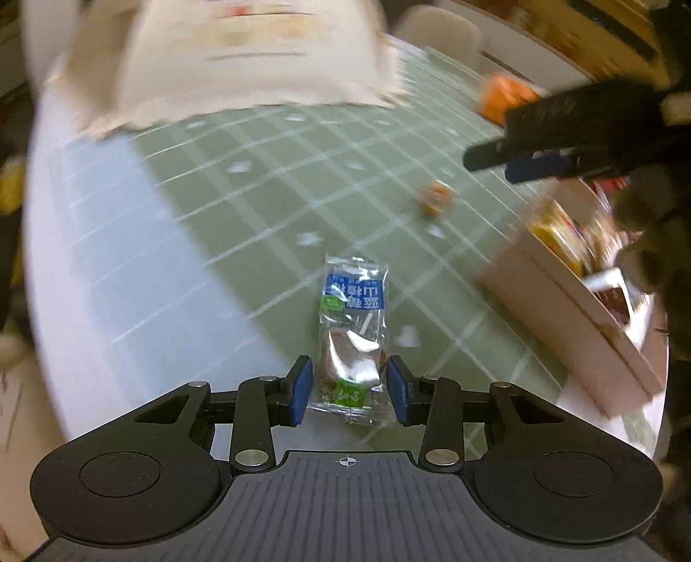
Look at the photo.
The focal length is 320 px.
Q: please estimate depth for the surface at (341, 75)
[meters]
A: 0.361 m.
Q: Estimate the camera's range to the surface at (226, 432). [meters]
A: Its depth is about 0.151 m.
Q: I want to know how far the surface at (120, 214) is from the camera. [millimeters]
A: Looks like 209 mm.
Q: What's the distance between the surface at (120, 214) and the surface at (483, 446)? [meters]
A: Looks like 0.316 m.
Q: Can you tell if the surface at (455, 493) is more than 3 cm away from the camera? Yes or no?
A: yes
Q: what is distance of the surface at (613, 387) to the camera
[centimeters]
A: 19.3 cm or so.
